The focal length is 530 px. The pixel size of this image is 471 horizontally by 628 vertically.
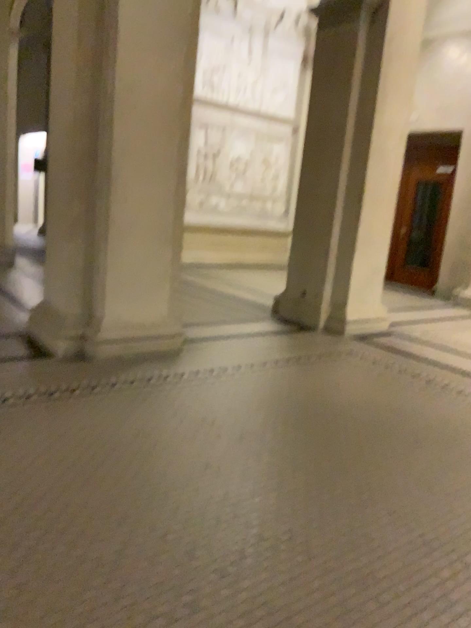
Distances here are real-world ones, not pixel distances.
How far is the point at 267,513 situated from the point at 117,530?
58 centimetres

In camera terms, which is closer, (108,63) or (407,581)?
(407,581)

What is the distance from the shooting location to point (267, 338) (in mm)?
4832

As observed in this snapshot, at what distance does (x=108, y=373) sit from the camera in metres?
3.52

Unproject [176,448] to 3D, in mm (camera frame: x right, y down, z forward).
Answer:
(-278, 679, 2525)

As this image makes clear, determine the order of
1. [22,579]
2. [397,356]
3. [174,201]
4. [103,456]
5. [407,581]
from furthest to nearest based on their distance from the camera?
[397,356], [174,201], [103,456], [407,581], [22,579]

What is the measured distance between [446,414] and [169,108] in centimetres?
282

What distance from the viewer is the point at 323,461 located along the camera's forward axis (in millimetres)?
2549

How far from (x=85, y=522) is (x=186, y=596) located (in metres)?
0.50

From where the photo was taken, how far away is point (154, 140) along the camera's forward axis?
372cm

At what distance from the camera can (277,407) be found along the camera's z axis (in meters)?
3.20

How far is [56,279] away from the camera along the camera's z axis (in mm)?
3740

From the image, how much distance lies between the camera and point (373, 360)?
14.6ft

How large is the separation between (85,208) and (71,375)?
118 centimetres

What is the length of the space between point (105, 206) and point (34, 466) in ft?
6.31

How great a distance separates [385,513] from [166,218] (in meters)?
2.57

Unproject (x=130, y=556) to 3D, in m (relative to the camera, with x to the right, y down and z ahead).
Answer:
(-0.34, 0.82, 1.73)

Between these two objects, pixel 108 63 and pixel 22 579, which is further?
pixel 108 63

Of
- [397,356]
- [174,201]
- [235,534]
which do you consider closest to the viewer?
[235,534]

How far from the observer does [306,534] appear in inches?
76.4

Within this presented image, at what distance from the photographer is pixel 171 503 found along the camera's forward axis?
2.06m

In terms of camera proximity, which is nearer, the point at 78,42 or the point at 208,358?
the point at 78,42

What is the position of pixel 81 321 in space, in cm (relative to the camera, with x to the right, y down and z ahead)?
(-110, 10, 377)
